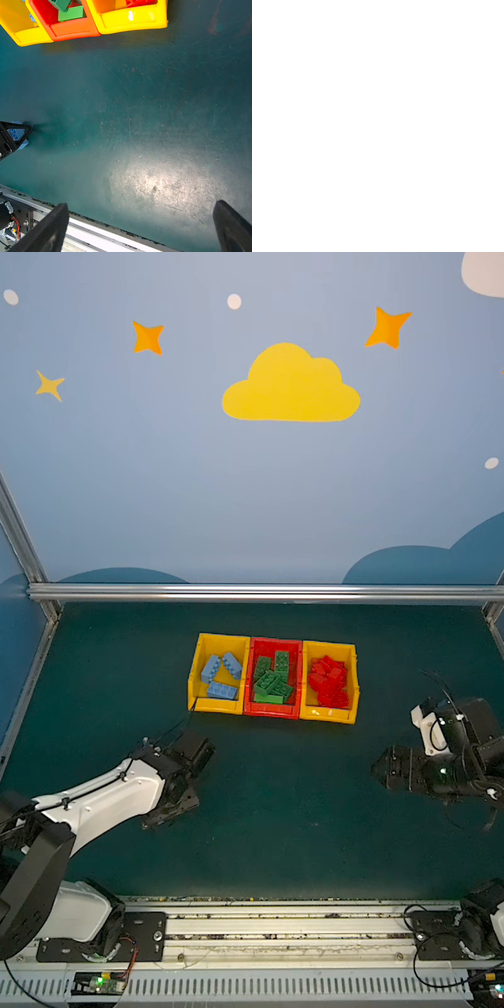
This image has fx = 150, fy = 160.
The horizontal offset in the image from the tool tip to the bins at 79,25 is 92mm to the left.
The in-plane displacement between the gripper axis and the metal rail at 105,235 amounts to 55mm to the left and 229mm down.
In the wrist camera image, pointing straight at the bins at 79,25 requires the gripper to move up.
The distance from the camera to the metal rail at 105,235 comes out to 301mm.
